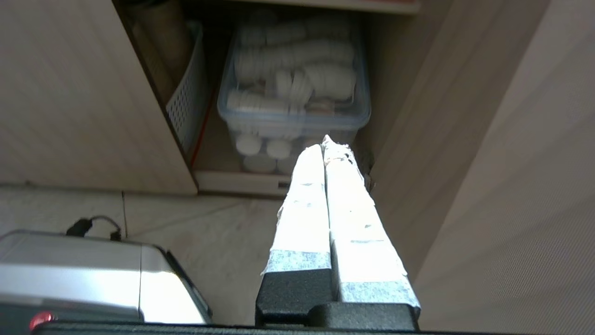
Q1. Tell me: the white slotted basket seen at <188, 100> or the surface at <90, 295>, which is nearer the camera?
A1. the surface at <90, 295>

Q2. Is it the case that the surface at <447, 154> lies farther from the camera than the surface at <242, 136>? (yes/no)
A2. no

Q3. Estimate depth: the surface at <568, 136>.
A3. about 212 millimeters

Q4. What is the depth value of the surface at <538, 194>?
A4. about 238 millimeters

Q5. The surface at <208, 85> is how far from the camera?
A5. about 844 millimeters

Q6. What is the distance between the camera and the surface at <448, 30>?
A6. about 351 millimeters

